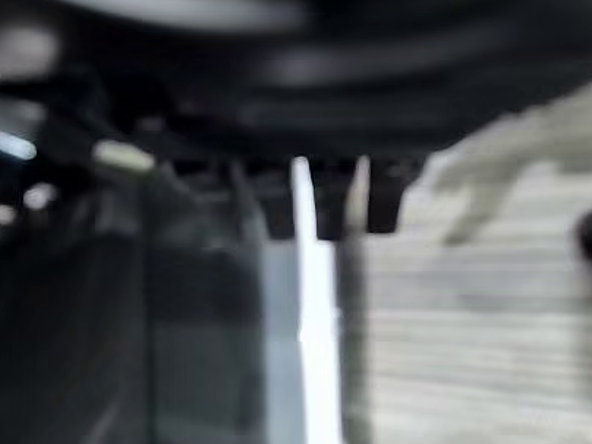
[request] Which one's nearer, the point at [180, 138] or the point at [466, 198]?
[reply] point at [180, 138]
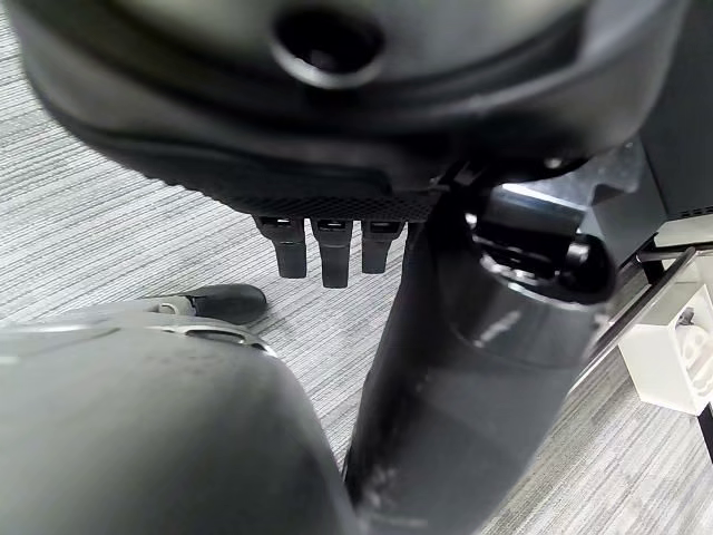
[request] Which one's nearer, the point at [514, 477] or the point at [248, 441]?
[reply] point at [514, 477]
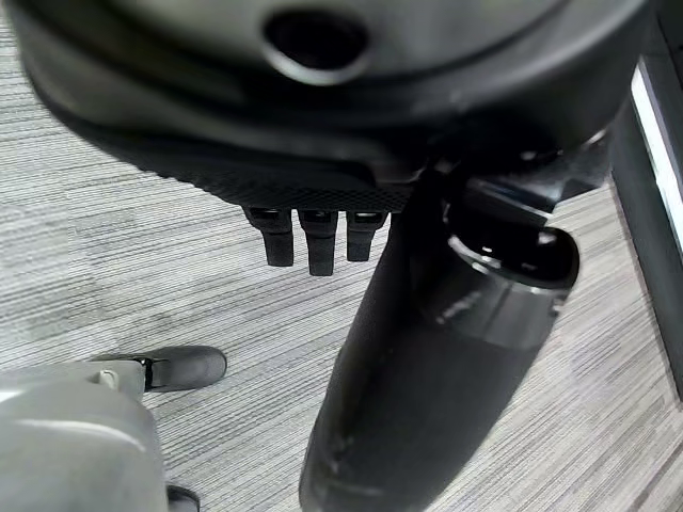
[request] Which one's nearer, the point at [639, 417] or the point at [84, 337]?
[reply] point at [84, 337]
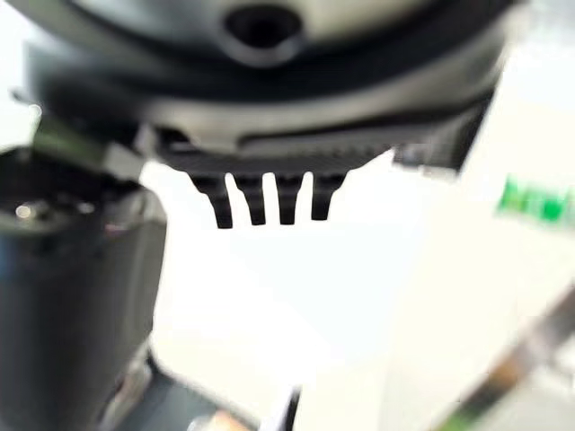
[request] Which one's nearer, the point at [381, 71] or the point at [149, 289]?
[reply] point at [381, 71]
